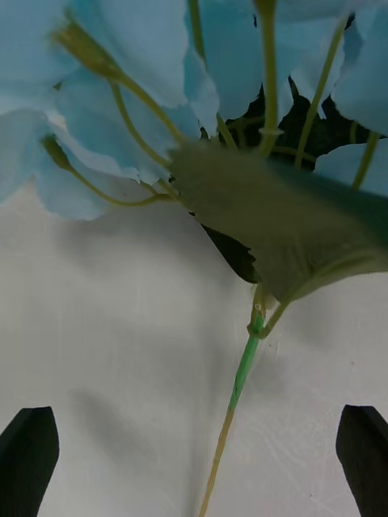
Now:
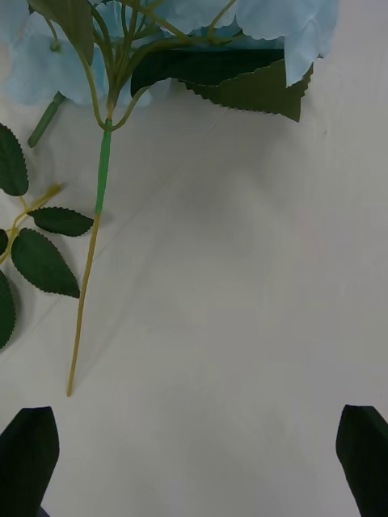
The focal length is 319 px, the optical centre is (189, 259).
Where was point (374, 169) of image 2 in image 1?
[22, 286]
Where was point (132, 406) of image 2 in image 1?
out of view
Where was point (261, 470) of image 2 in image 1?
out of view
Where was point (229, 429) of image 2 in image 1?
out of view
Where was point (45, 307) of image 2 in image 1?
out of view
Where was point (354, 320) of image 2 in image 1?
[87, 457]
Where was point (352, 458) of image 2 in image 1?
on the gripper
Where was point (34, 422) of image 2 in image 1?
on the gripper
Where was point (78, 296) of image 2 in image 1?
out of view
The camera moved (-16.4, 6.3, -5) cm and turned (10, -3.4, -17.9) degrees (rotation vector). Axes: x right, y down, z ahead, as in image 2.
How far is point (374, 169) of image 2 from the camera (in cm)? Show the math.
Same point in image 1: (22, 286)
Lens distortion: small
Without the rotation = (22, 286) rotated by (-10, 3.4, 17.9) degrees = (34, 291)
Parallax in x = 34 - 374 = -340 px
Pixels from centre = 34 - 189 = -155 px
Depth = (focal length * move right - pixels from centre * move ahead) / parallax = (319 * (-16.4) - (-155) * (-5)) / (-340) = (-5231.6 - 775) / (-340) = -6006.6 / (-340) = 17.7 cm
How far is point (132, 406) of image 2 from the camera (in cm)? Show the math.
Same point in image 1: out of view, so can't triangulate
Estimated depth ~ 21.1 cm
